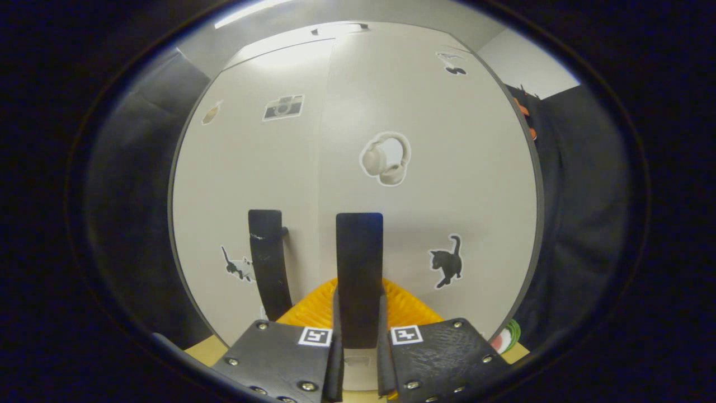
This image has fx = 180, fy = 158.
the black cat sticker located at x=447, y=262 range from camera (mm):
144
